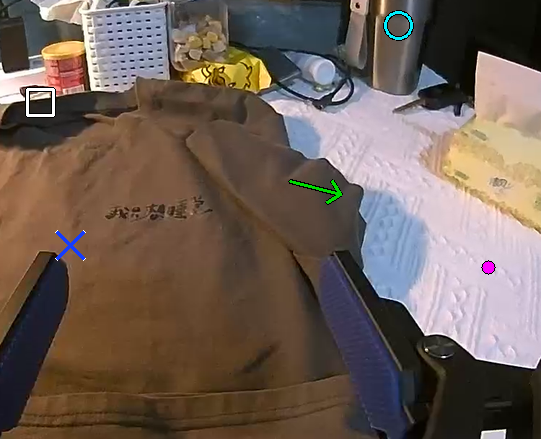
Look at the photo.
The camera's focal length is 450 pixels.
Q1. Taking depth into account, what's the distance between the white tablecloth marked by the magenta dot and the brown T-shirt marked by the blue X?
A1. 304 mm

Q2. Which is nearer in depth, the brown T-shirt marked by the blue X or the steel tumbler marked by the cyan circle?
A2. The brown T-shirt

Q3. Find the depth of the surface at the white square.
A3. 397 mm

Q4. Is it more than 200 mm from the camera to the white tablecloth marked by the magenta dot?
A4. Yes

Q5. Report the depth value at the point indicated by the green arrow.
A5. 323 mm

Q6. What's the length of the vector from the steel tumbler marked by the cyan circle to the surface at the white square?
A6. 414 mm

